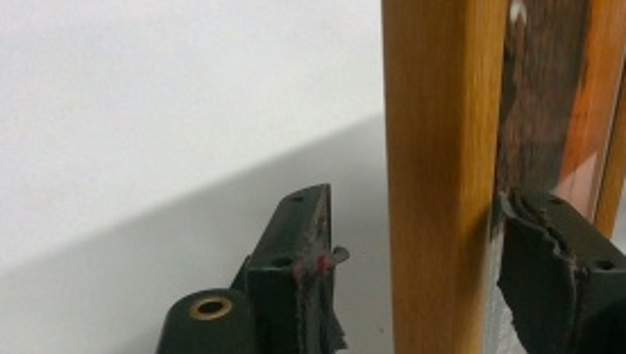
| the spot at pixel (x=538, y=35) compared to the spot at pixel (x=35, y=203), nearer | the spot at pixel (x=538, y=35) |
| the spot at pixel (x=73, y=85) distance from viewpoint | 255 mm |
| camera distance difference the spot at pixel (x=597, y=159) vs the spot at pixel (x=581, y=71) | 37 mm |
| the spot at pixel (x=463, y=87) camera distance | 75 mm |
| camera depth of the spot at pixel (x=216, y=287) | 191 mm |
